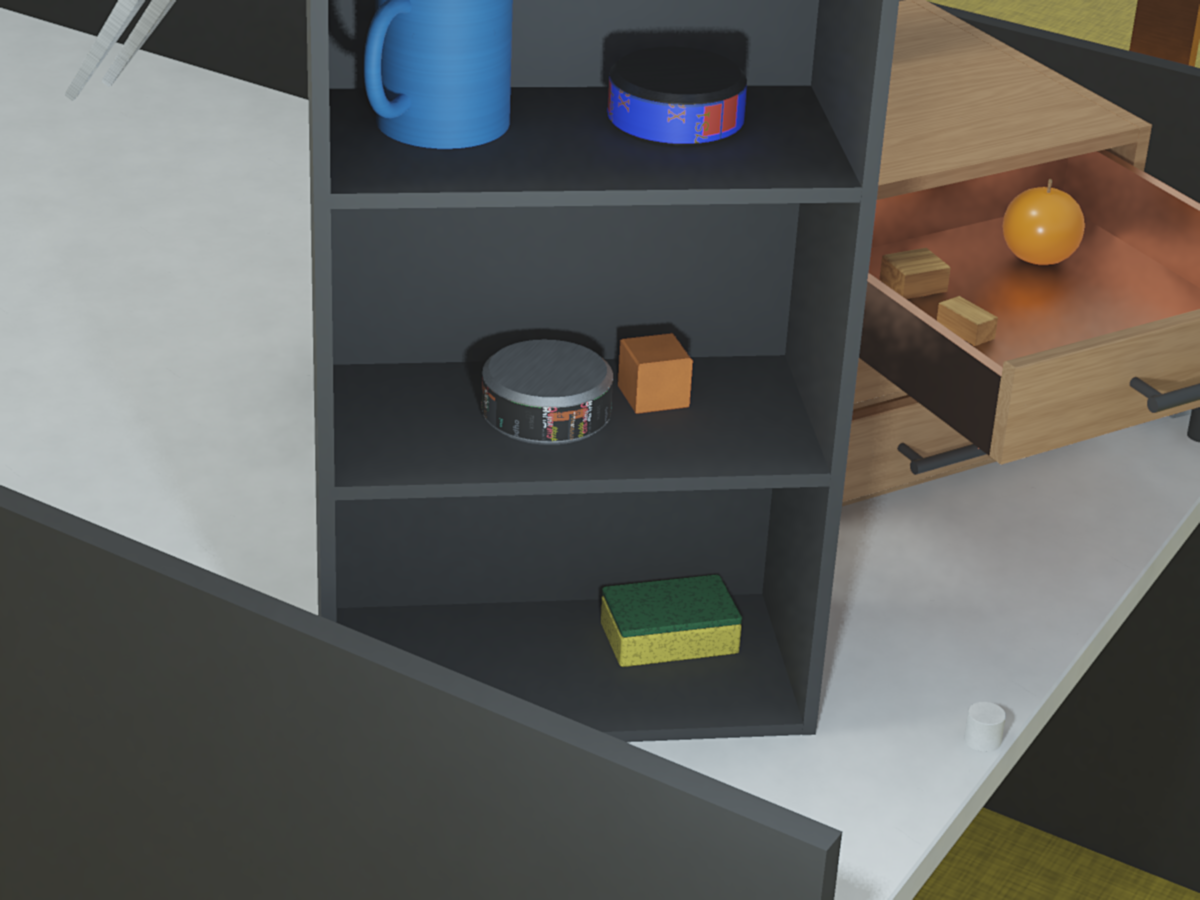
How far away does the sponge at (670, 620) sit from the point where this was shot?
approximately 1.70 m
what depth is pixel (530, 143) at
approximately 1.48 m
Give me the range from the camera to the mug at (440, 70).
approximately 1.44 m
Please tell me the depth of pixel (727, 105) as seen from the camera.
approximately 1.48 m
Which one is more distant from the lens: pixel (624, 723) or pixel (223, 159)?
pixel (223, 159)
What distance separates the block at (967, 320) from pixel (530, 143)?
approximately 0.41 m
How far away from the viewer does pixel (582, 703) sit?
approximately 1.66 m
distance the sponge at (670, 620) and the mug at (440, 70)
approximately 0.45 m
